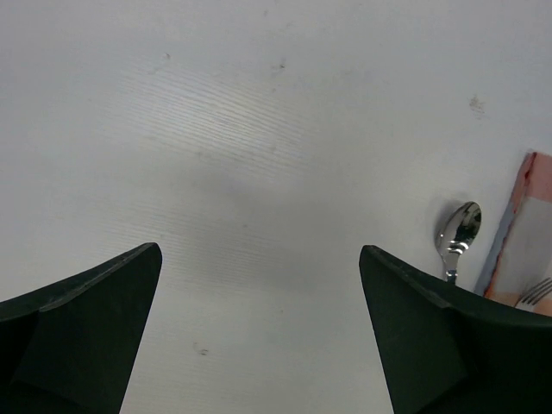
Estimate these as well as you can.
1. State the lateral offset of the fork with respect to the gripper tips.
288mm to the right
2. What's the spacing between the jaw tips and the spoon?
approximately 256mm
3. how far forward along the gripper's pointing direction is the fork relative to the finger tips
approximately 79mm
